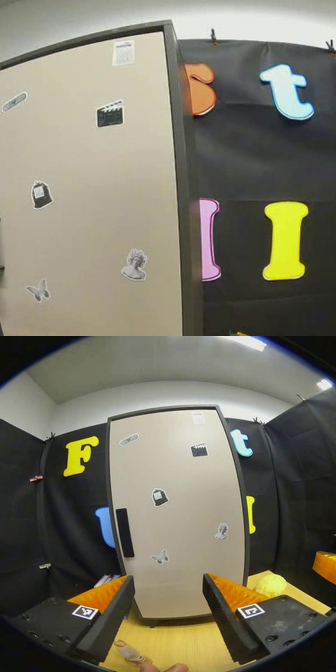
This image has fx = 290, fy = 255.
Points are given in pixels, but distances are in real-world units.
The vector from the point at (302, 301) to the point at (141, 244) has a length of 697 millimeters.
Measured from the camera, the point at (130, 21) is 1187 millimeters away.
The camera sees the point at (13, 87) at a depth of 430 millimeters.
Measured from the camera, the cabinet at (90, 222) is 347 millimeters away.
